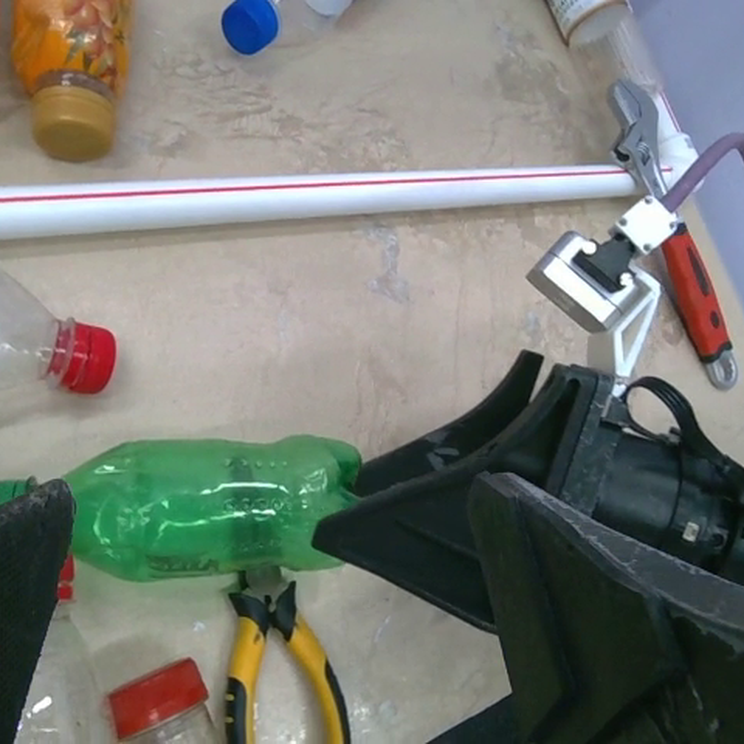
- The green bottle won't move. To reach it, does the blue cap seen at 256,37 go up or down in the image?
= down
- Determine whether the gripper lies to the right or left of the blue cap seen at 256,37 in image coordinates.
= right
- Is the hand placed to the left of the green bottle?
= No.
